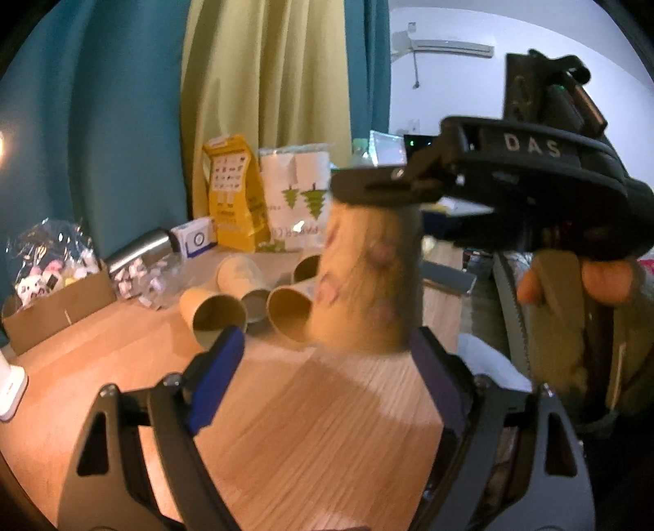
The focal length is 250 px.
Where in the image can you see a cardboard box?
[53, 302]

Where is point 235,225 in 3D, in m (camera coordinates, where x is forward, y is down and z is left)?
(0.525, -0.088, 0.198)

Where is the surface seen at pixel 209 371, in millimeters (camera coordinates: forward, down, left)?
(78, 39, 42)

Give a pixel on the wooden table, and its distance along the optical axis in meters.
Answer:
(311,441), 0.160 meters

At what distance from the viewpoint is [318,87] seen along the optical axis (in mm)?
761

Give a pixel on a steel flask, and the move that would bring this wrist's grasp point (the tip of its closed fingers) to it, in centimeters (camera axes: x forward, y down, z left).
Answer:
(139, 253), offset (24.9, -5.6, 35.1)

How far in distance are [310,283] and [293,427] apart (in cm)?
15.1

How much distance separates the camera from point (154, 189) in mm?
428

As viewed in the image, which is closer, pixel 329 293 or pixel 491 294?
pixel 329 293

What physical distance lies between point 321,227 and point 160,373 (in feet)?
1.287

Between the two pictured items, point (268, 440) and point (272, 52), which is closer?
point (268, 440)

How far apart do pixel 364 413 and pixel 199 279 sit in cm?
37.2

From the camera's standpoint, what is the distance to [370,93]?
1143mm

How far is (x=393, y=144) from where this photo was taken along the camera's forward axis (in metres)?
1.588

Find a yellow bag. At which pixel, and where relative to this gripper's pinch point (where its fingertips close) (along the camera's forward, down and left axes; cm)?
[233,192], offset (36.5, -18.9, 19.6)

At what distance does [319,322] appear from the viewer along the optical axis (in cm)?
12.6

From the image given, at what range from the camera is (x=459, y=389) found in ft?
0.215

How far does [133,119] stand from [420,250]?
0.541 m

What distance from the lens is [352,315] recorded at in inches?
4.62

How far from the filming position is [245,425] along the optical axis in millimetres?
170

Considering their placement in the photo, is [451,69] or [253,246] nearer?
[253,246]
